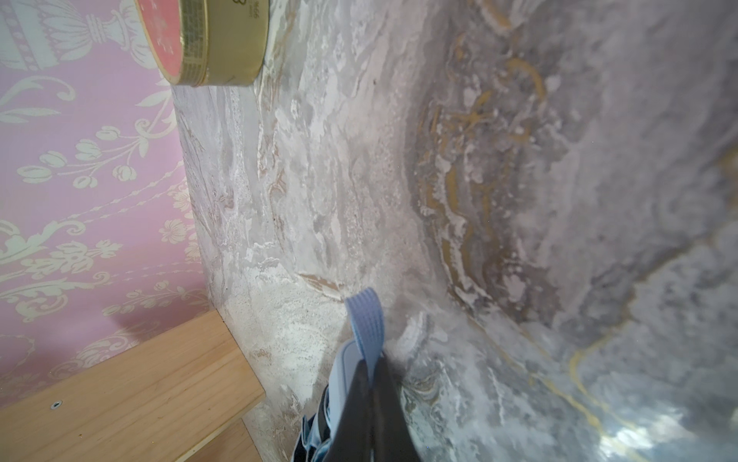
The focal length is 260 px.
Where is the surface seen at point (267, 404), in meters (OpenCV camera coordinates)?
(-0.158, 0.259, 0.405)

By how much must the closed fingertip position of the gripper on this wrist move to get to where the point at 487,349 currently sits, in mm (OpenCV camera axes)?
(44, -8, 1)

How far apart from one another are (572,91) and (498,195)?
0.029 metres

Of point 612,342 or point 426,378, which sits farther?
point 426,378

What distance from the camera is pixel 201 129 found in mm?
267

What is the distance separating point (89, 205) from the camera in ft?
1.136

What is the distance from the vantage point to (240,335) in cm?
41.0

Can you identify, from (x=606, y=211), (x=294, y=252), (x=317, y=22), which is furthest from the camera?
(x=294, y=252)

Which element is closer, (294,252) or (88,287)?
(294,252)

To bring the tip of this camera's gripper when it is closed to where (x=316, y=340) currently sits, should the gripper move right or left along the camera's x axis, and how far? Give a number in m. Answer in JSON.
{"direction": "left", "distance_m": 0.041}

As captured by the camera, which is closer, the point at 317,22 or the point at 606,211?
the point at 606,211

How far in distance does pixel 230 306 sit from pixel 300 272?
0.919 feet

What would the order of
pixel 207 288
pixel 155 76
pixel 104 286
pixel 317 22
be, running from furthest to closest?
1. pixel 207 288
2. pixel 104 286
3. pixel 155 76
4. pixel 317 22

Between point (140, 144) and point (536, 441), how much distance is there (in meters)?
0.479

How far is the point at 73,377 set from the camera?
369 mm

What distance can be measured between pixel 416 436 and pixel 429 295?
89mm

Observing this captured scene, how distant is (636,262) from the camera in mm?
61

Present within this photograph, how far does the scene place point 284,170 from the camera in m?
0.167

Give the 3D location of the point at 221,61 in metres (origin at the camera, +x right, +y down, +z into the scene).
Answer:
(-0.077, -0.081, 0.136)

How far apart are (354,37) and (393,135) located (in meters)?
0.038

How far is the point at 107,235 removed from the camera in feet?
1.255

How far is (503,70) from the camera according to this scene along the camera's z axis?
6.9 centimetres

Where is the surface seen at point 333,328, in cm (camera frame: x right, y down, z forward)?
(-2.4, 6.6, 17.9)

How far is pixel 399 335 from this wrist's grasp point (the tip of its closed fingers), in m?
0.038

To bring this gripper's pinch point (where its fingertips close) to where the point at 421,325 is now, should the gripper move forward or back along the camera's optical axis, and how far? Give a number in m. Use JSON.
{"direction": "forward", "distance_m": 0.023}

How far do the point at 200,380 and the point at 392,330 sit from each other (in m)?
0.409

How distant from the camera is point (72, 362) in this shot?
45.9cm
